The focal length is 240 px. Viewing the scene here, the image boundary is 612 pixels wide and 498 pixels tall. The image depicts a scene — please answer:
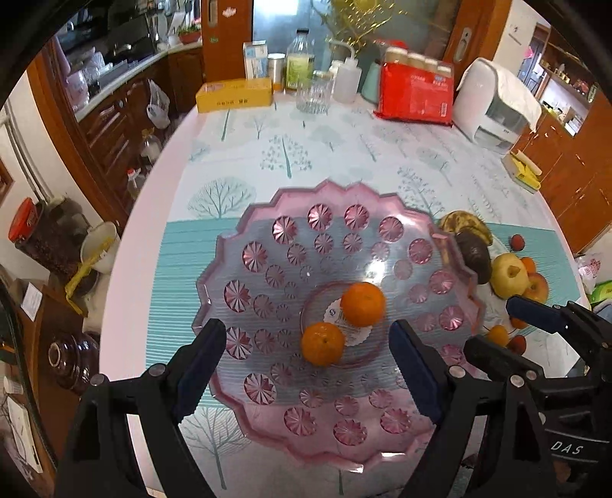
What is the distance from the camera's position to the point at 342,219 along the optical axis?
26.3 cm

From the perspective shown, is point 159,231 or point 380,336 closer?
point 380,336

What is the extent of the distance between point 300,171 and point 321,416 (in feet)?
1.095

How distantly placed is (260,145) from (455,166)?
438 millimetres

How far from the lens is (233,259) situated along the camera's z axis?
209 mm

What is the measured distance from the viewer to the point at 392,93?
43.6cm

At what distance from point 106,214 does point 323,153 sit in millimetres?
1196

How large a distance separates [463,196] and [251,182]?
15.88 inches

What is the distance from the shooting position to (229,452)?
0.166m

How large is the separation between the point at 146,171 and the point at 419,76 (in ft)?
5.143

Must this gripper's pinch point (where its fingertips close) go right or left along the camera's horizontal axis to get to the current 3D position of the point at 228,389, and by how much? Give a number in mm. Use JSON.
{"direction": "left", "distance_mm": 56}

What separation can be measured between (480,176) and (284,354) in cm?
59.6

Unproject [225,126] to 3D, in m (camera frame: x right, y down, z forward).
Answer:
(-0.165, -0.276, 0.415)

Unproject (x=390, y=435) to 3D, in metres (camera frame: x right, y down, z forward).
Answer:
(0.071, 0.146, 0.146)

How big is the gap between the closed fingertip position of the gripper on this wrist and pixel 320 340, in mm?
77

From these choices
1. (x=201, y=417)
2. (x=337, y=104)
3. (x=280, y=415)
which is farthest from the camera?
(x=337, y=104)

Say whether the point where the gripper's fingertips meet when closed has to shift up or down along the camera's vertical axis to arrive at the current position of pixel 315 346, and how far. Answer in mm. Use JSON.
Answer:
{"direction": "down", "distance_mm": 41}

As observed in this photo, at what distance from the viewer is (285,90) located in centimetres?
52.3

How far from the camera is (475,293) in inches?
7.94

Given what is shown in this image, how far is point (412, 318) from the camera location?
0.787ft

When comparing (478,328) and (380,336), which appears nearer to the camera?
(478,328)

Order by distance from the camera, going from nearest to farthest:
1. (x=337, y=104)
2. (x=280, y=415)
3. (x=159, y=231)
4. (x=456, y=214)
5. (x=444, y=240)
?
(x=280, y=415), (x=444, y=240), (x=159, y=231), (x=456, y=214), (x=337, y=104)

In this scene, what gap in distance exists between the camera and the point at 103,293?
32.99 inches

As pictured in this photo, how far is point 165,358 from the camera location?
206mm

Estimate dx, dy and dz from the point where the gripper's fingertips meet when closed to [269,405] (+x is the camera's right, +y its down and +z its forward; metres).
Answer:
(-0.027, 0.080, 0.029)

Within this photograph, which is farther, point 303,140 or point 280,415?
point 303,140

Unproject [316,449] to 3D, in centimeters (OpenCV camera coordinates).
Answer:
(0.9, 14.0, 13.3)
